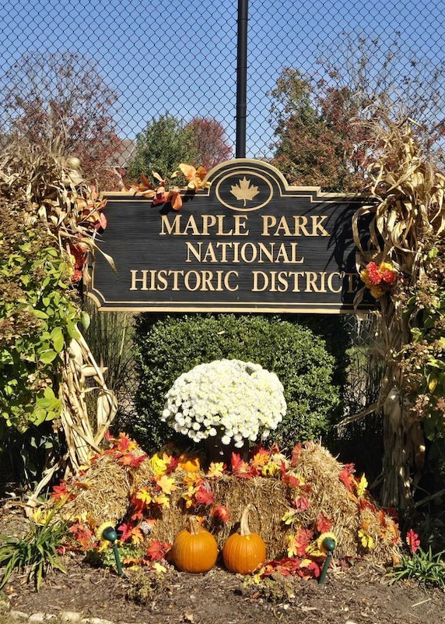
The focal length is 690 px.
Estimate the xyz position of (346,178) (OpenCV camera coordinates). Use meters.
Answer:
(1.62, -1.75, 8.95)

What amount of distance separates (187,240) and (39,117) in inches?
182

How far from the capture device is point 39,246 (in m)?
3.52

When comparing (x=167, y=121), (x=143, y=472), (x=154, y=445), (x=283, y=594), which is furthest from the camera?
(x=167, y=121)

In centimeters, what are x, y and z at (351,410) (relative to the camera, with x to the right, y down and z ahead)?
(87, 66, 463)

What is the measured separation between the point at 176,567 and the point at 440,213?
230 centimetres

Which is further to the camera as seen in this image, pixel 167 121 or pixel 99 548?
pixel 167 121

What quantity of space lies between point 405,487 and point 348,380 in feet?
3.70

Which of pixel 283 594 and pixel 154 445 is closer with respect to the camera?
pixel 283 594

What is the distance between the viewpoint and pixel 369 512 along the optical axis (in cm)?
348

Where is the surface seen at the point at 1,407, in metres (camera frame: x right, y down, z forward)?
(-1.06, 0.46, 3.30)

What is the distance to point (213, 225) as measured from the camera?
4105 millimetres

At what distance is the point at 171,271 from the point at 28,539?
5.51 ft

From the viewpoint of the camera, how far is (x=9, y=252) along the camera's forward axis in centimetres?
344

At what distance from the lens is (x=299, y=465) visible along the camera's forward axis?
3.52 metres

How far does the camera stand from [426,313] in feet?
11.1

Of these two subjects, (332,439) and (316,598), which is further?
(332,439)

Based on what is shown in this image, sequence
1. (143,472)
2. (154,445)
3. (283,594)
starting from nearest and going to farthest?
(283,594), (143,472), (154,445)

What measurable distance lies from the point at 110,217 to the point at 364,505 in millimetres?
2179

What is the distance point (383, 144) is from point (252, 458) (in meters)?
1.92

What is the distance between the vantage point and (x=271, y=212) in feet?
13.4

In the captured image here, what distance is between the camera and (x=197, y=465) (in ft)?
11.8

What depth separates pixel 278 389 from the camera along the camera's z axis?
368cm
